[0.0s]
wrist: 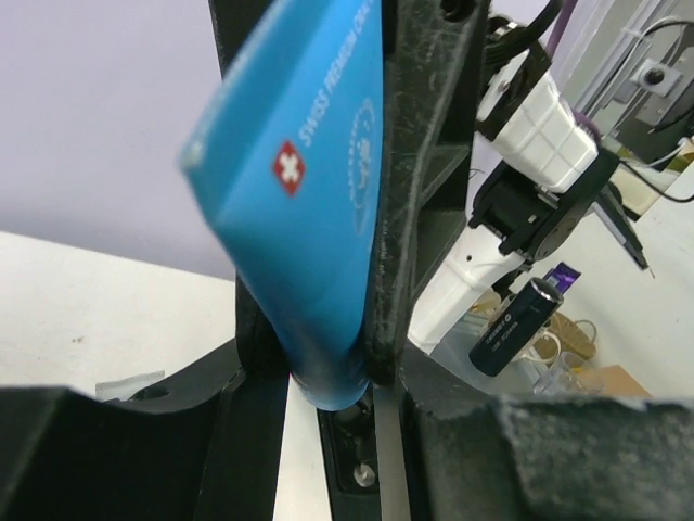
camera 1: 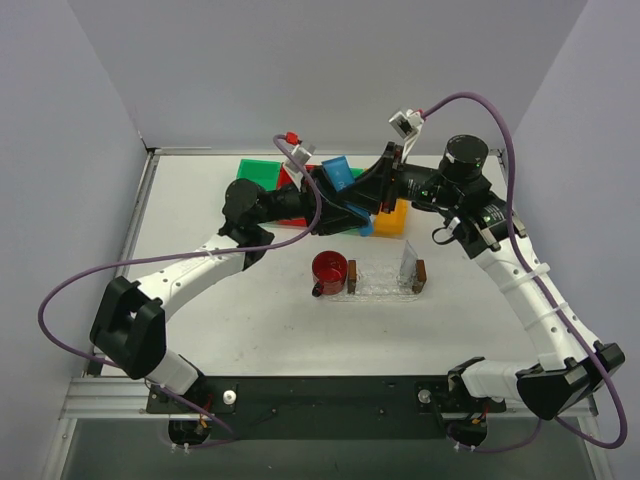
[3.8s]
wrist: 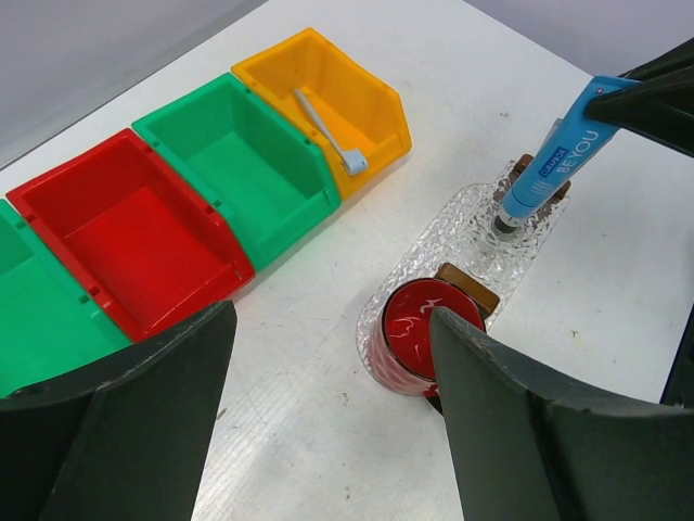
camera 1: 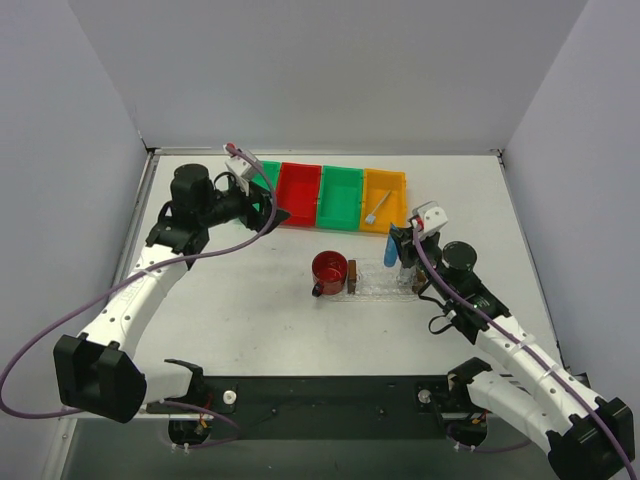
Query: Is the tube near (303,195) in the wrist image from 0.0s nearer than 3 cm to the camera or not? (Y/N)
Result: N
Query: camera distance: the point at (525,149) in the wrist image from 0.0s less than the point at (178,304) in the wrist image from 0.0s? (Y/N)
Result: Y
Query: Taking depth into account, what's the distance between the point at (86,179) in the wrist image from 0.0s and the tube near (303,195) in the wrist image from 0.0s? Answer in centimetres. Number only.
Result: 69.7
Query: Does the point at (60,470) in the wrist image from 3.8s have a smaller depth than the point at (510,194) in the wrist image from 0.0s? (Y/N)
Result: Y
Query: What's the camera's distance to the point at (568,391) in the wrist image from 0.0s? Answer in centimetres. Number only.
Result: 74.2
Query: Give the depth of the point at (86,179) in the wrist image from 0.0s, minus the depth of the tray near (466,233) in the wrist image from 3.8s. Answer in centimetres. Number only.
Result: 13.5
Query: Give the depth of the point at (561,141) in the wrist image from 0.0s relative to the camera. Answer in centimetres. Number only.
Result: 35.1
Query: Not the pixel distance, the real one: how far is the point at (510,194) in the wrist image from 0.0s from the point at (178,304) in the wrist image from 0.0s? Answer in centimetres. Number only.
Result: 49.1
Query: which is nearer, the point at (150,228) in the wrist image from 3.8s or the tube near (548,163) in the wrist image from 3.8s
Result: tube near (548,163) in the wrist image from 3.8s
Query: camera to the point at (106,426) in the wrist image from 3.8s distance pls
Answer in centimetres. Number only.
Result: 7.2
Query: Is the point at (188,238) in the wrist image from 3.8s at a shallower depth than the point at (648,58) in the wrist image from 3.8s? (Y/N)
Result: Y
